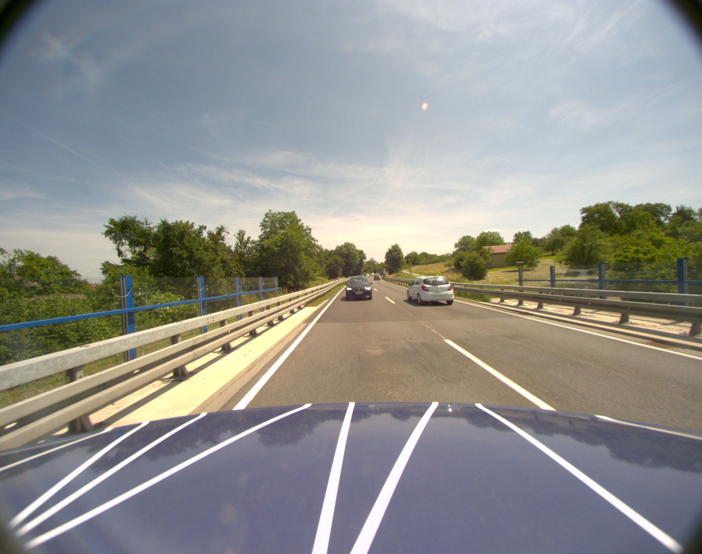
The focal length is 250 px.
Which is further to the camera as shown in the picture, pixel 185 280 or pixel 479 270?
pixel 479 270

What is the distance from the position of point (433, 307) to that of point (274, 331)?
639cm

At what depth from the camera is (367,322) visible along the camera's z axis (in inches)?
382

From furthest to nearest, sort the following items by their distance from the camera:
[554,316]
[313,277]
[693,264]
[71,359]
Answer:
1. [313,277]
2. [693,264]
3. [71,359]
4. [554,316]

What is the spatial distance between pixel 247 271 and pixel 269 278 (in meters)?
4.06

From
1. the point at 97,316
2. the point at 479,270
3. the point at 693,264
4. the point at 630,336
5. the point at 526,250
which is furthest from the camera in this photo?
the point at 526,250

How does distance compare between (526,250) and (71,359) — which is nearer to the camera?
(71,359)

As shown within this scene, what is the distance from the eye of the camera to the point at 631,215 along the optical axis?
59.7m

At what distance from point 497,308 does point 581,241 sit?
4394 centimetres

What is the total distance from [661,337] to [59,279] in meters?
74.7

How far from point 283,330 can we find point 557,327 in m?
8.49

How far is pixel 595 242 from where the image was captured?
1565 inches

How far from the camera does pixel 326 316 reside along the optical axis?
416 inches

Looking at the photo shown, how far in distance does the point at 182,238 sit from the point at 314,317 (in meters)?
15.7

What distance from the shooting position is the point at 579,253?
4261 centimetres

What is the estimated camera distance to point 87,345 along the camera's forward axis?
1173 cm

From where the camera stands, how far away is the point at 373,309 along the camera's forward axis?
13.4 metres

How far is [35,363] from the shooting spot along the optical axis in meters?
10.1

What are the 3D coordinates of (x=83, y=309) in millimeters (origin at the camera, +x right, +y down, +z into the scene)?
(-13350, 1450, 12241)

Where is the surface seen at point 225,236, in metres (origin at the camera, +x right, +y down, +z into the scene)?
(-14.36, -4.95, 27.87)

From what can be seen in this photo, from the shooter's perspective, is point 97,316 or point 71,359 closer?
point 71,359

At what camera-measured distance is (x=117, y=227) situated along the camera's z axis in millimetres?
20888

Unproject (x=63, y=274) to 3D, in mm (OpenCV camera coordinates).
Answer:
(-55872, -1099, 47657)
